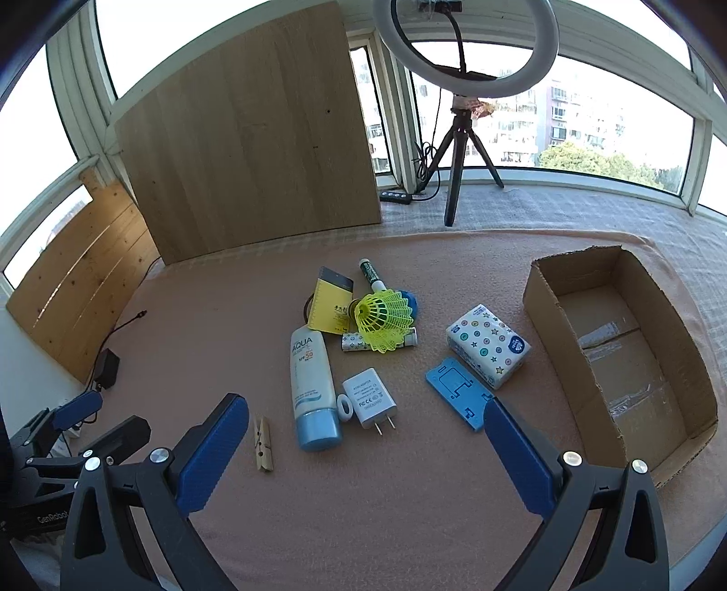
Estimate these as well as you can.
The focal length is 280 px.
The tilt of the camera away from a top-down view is 45°.
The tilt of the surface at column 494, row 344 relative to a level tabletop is 3°.
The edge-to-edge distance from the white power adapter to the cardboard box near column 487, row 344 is 3.0 inches.
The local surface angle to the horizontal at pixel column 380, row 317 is 71°.
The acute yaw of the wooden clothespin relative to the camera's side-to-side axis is 77°.
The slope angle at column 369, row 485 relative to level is 0°.
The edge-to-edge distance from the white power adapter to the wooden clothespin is 3.6 inches.
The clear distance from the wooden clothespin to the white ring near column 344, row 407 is 3.2 inches.
